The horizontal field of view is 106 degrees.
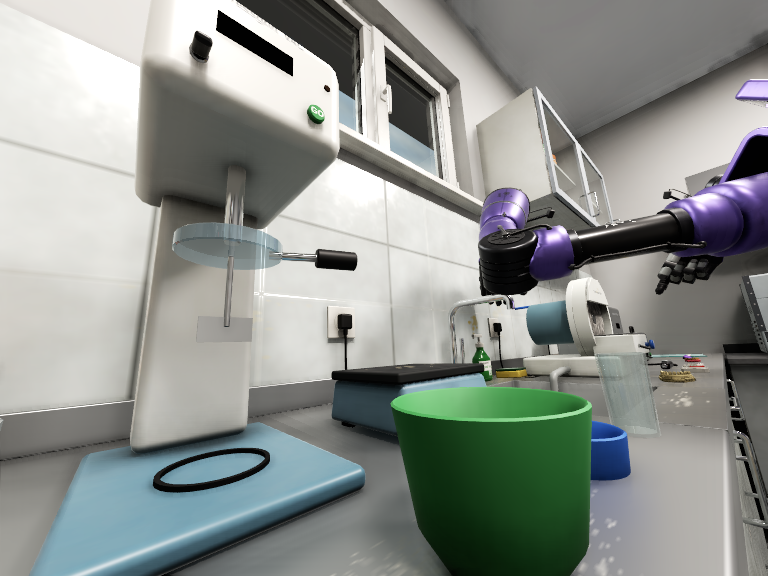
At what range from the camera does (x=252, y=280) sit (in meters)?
0.42

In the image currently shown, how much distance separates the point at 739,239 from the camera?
502 millimetres

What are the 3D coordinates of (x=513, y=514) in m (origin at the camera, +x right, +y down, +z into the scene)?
(0.057, 0.099, 0.127)

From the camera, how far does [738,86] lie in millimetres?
2065

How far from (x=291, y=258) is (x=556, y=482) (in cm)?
30.8

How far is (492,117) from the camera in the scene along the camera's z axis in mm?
1529

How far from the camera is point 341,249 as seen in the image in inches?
32.50

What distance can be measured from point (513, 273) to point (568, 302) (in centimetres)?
58.5

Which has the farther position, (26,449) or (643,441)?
(26,449)

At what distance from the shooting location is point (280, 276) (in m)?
0.69

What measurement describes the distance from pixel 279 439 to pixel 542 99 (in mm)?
1773

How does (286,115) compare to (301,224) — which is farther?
(301,224)

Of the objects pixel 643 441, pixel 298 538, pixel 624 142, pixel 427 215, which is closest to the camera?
pixel 298 538

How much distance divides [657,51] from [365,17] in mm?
2158

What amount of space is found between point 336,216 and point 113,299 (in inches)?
20.62

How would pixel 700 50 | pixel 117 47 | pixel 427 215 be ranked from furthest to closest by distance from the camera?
pixel 700 50 → pixel 427 215 → pixel 117 47

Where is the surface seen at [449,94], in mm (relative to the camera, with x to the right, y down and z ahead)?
(368, -1088, 1627)

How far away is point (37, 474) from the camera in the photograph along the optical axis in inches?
12.98

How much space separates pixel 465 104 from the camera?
5.160 feet

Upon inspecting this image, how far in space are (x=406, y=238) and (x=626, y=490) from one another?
867 millimetres

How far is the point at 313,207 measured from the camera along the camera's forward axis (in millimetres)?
791

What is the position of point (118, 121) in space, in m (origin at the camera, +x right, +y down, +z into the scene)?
(-0.498, -0.312, 0.542)

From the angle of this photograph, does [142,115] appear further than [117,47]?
No
